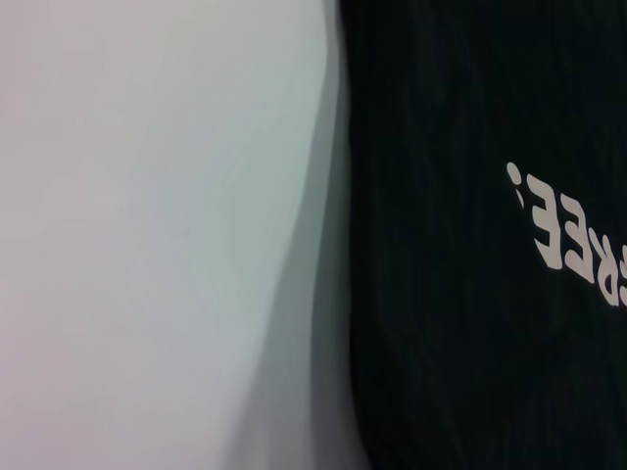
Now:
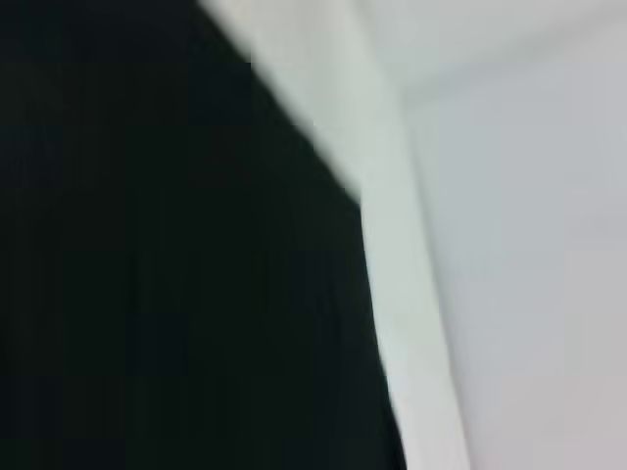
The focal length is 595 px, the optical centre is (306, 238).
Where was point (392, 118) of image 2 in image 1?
out of view
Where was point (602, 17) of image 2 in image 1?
out of view
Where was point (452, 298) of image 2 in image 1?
out of view
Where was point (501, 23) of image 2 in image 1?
out of view
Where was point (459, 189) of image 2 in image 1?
out of view
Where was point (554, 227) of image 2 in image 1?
out of view
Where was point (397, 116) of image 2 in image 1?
out of view
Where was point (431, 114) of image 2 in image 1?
out of view
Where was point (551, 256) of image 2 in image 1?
out of view
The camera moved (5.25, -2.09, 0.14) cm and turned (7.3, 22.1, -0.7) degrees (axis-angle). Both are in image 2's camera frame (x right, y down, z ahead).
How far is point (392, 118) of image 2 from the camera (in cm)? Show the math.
In image 1: out of view, so can't triangulate
Depth by eye: about 103.2 cm
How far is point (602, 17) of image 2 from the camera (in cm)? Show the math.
In image 1: out of view, so can't triangulate
Depth by eye: about 103.9 cm
